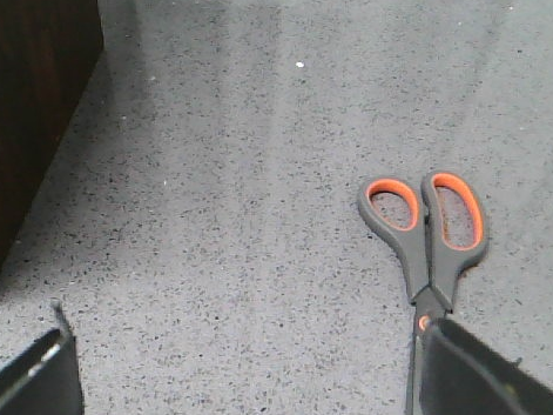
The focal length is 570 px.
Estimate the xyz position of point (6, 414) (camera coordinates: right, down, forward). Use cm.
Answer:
(-3.8, 2.9, 7.9)

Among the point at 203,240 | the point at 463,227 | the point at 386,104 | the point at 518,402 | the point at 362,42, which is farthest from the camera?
the point at 362,42

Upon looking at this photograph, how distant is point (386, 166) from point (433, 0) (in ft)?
0.79

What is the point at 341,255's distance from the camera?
344 millimetres

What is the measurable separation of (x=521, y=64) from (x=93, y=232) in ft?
1.22

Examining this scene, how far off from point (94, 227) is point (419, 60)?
301mm

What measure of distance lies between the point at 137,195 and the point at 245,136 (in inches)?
3.59

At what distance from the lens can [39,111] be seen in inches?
13.63

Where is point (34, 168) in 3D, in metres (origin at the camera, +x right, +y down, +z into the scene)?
(-0.148, -0.024, 0.348)

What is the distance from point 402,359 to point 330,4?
356 millimetres

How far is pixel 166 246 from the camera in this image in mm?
338

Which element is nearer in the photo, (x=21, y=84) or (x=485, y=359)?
(x=485, y=359)

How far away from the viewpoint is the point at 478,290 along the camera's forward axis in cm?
33.5

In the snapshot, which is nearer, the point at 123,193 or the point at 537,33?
the point at 123,193

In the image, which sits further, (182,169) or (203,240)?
(182,169)

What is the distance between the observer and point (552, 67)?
491 mm

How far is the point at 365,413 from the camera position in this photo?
11.07 inches

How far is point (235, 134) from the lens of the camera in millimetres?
409

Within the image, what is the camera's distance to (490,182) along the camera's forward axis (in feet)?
1.29

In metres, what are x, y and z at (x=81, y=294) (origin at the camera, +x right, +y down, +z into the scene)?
(-0.107, 0.048, 0.312)

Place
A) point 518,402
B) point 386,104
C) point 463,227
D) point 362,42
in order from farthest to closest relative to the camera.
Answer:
point 362,42, point 386,104, point 463,227, point 518,402

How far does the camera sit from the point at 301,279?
0.33 metres

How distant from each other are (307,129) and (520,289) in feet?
0.58
